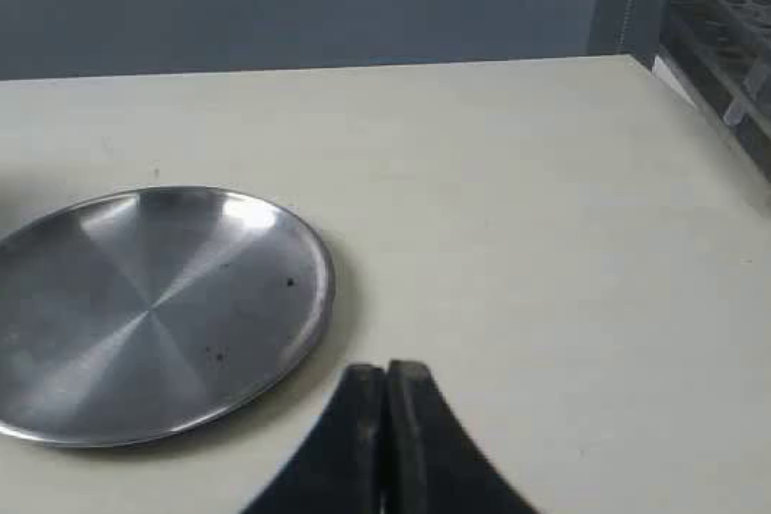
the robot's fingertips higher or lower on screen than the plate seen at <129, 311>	lower
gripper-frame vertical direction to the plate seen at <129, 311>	down
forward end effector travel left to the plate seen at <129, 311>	24.6 cm
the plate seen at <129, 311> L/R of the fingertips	left
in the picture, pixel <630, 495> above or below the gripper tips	below
